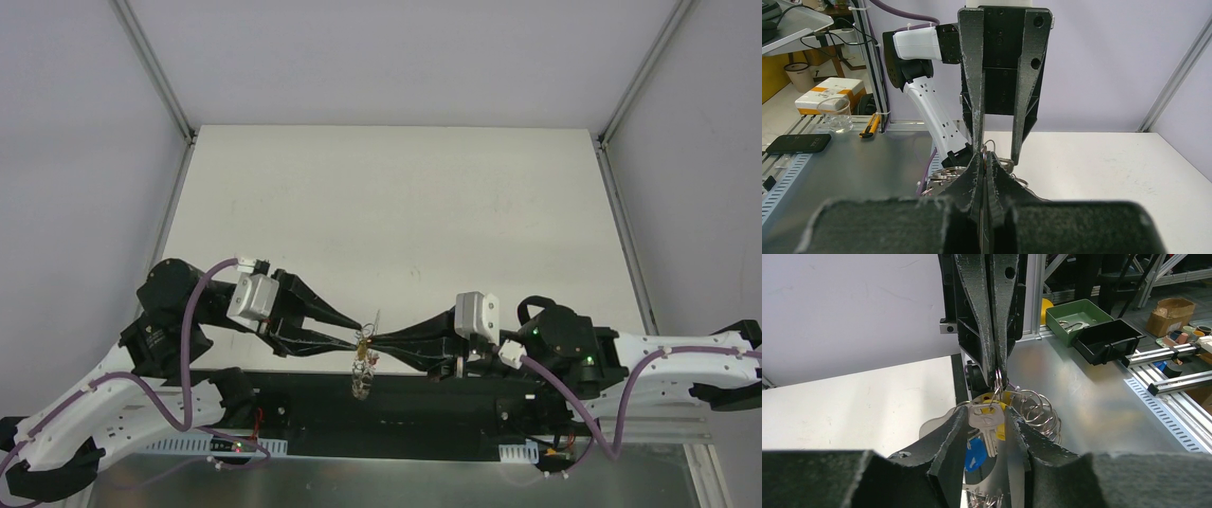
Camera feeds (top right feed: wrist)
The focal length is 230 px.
How far is the surface at (946, 95) from me, looking through this camera?
[1] 14.5 in [2] 30.2 in
2

Quick one: the surface at (1087, 62) or the cardboard box near (827, 90), which is farther out from the camera?
[1] the surface at (1087, 62) [2] the cardboard box near (827, 90)
2

How far is the surface at (768, 137) from where the picture was taken?
[1] 141.8 in [2] 98.6 in [3] 68.6 in
3

Is the camera closer to the surface at (1014, 181) than to the surface at (1143, 187)?
[1] No [2] Yes
2

Can you tell how far the surface at (869, 157) is from the camera?
[1] 26.2 in [2] 12.1 in
1

